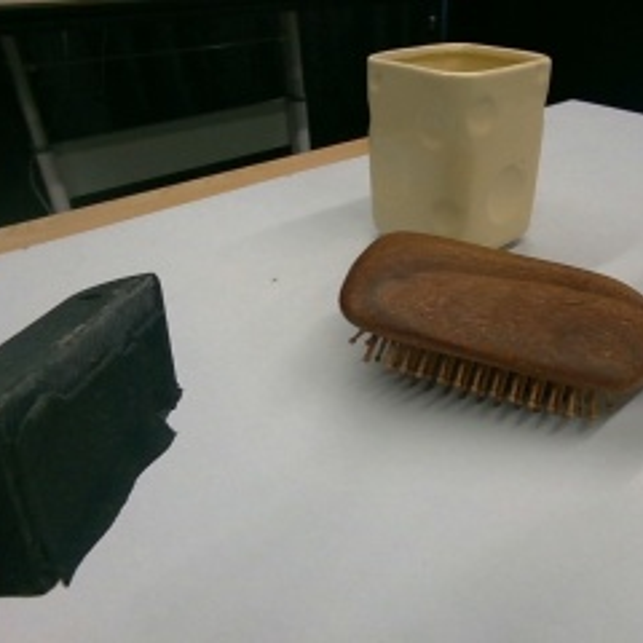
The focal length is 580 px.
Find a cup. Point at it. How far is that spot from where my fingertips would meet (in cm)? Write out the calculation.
Where the fingertips would meet: at (427, 296), depth ~ 10.8 cm
Cup: at (456, 127), depth ~ 29.5 cm
Forward = object depth - fingertip depth = 29.5 - 10.8 = 18.7 cm
Right of the fingertips ~ 2.3 cm
Down from the fingertips ~ -9.4 cm
Straight-line distance = sqrt(forward**2 + right**2 + down**2) = sqrt(18.7**2 + 2.3**2 + (-9.4)**2) = 21.1 cm
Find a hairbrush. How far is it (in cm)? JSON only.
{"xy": [518, 322], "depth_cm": 22.4}
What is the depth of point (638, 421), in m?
0.240
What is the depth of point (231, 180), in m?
0.514
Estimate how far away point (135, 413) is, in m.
0.078
